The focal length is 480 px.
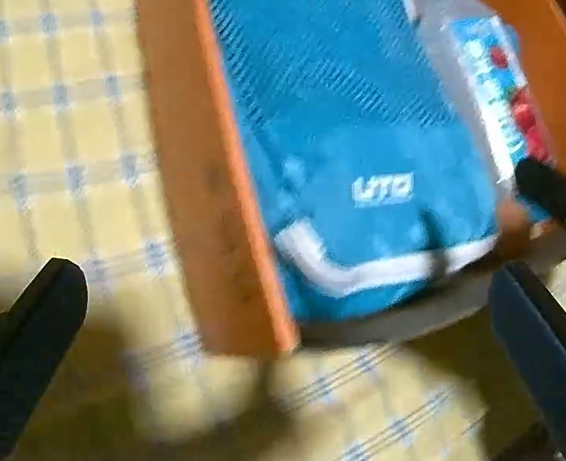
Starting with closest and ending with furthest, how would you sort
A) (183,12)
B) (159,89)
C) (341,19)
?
(183,12) → (159,89) → (341,19)

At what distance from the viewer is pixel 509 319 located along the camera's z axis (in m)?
0.10

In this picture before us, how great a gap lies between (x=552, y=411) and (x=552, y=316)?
0.77 inches

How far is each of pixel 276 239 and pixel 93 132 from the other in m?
0.12

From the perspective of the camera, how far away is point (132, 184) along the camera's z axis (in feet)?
0.76

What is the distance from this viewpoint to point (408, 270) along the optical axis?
0.24 m

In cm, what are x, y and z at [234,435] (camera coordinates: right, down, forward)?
(-2.3, 10.0, 22.0)

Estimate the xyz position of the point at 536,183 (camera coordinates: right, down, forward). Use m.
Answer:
(0.104, -0.015, 0.180)

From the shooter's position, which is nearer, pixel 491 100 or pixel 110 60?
pixel 110 60

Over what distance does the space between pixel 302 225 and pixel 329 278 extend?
0.074 ft

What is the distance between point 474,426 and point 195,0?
0.29 m

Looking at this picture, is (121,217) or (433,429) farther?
(433,429)

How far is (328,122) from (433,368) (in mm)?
157

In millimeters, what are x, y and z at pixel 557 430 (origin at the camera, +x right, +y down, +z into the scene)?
(50, 41, 75)

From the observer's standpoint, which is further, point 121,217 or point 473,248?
point 473,248

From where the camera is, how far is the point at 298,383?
0.24 meters

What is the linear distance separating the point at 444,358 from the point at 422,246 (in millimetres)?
81

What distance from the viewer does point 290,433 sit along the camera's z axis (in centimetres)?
23.0

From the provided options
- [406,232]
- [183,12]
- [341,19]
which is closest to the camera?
[183,12]

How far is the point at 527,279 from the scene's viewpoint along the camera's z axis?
98 millimetres

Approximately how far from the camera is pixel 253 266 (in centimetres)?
15.2

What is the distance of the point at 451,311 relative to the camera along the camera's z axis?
211mm

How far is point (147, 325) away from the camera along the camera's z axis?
21.7cm
